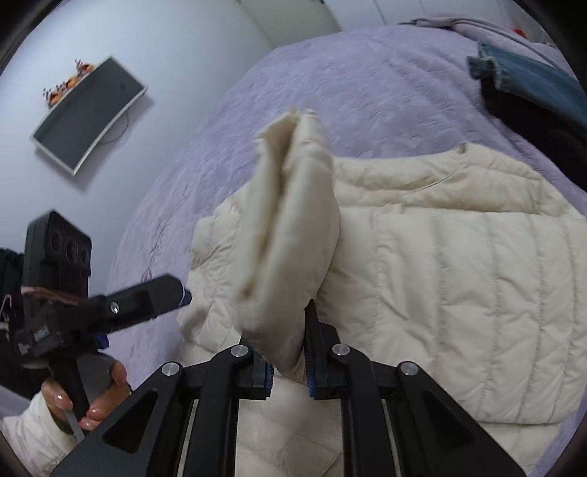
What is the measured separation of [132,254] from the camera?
1.495 ft

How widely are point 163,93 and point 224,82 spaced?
1.897 ft

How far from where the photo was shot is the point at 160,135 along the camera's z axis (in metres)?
1.176

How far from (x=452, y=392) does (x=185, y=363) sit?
260 mm

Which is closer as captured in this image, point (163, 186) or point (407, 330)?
point (407, 330)

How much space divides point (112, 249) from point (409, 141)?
1.470m

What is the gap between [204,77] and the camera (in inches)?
51.04

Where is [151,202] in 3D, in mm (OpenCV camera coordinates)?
(-362, -130, 523)

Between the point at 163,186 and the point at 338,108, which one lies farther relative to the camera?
the point at 163,186

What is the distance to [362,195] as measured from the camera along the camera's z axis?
0.621 feet

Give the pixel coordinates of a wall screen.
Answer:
[88, 114]

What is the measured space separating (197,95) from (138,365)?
1.747 metres

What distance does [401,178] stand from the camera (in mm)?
174

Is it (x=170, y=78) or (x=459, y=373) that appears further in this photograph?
(x=170, y=78)

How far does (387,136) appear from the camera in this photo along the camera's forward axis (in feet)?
0.776

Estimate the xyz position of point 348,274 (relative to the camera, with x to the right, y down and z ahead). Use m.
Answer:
(0.042, 0.016, 0.146)

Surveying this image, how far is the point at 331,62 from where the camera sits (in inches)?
19.10

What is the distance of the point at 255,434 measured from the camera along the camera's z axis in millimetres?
135
